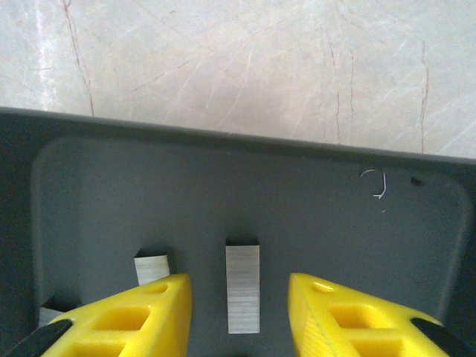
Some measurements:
[INFO] claw alignment to the grey tray at (335, 209): 3.6 cm to the right / 1.4 cm up.
[INFO] Euclidean distance to the staples at (243, 285) from fingertips: 1.6 cm.
[INFO] approach-axis distance from the jaw tips to the grey tray at (335, 209): 2.6 cm.
